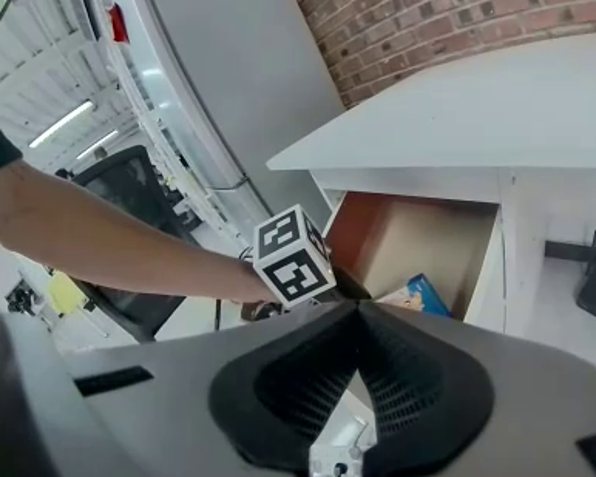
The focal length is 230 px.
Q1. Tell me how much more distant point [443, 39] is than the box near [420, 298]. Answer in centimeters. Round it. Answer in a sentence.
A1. The depth offset of point [443, 39] relative to the box near [420, 298] is 11 cm.

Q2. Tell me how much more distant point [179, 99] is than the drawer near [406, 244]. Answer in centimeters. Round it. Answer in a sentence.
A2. The depth offset of point [179, 99] relative to the drawer near [406, 244] is 16 cm.

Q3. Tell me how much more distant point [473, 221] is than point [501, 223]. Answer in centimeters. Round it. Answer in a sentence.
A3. The depth offset of point [473, 221] relative to point [501, 223] is 11 cm.

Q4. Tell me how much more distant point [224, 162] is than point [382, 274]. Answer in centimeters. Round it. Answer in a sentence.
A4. The depth offset of point [224, 162] relative to point [382, 274] is 24 cm.

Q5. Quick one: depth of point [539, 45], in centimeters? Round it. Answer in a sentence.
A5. In this image, the depth of point [539, 45] is roughly 21 cm.

